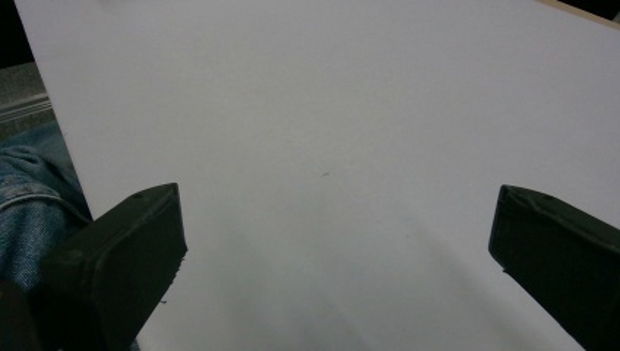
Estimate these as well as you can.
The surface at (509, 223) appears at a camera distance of 0.083 meters.
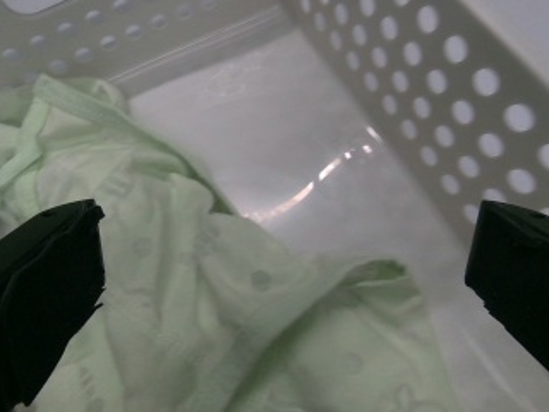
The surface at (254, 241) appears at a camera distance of 0.152 meters.
